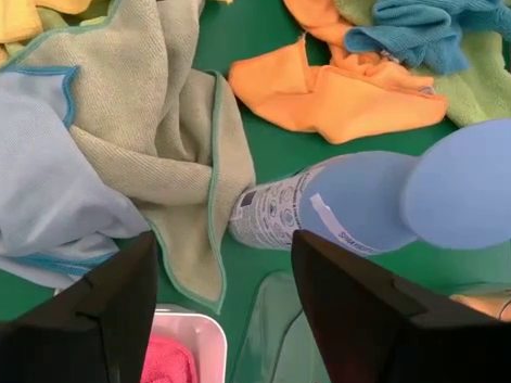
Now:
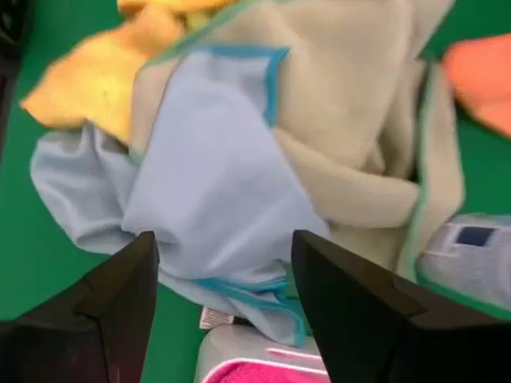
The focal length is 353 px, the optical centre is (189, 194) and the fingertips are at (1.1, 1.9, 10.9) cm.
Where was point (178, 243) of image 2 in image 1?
out of view
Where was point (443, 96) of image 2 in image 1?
[230, 100]
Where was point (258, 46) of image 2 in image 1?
[58, 66]
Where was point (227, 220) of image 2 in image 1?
[37, 201]
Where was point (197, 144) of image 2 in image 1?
[8, 144]
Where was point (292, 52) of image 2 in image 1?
[82, 70]
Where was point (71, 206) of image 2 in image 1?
out of view
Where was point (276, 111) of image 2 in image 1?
[73, 113]
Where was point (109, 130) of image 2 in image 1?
out of view
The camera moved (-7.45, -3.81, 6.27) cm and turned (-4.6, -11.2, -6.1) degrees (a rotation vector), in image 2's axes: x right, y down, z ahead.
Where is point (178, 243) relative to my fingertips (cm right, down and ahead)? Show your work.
Match in image 1: out of view, so can't triangulate
Depth by eye ≈ 19.1 cm
Right of the camera = (x − centre x) × depth ÷ focal length = (178 − 189) × 19.1 ÷ 353 = -0.6 cm
Down from the camera = (y − centre y) × depth ÷ focal length = (243 − 194) × 19.1 ÷ 353 = 2.7 cm
Offset = (right, down, depth) − fingertips = (-0.6, 2.7, 19.1) − (1.1, 1.9, 10.9) = (-1.7, 0.8, 8.2) cm
If I closed now, would that point be between the fingertips? no
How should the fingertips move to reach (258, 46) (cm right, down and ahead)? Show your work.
Match in image 1: (58, 66)
Lens distortion: small
Without the rotation = (58, 66) rotated by (4.6, 11.2, 6.1) degrees = (144, 30)
Parallax in x = 144 − 258 = -114 px
Pixels from centre = 144 − 189 = -45 px
Depth = (focal length × move right − pixels from centre × move ahead) ÷ parallax = (353 × (-7.45) − (-45) × 6.27) ÷ (-114) = (-2629.85 − (-282.15)) ÷ (-114) = -2347.7 ÷ (-114) = 20.6 cm
Right of the camera = (x − centre x) × depth ÷ focal length = (258 − 189) × 20.6 ÷ 353 = 4.0 cm
Down from the camera = (y − centre y) × depth ÷ focal length = (46 − 194) × 20.6 ÷ 353 = -8.6 cm
Offset = (right, down, depth) − fingertips = (4.0, -8.6, 20.6) − (1.1, 1.9, 10.9) = (2.9, -10.5, 9.7) cm
If I closed now, would that point be between the fingertips? no
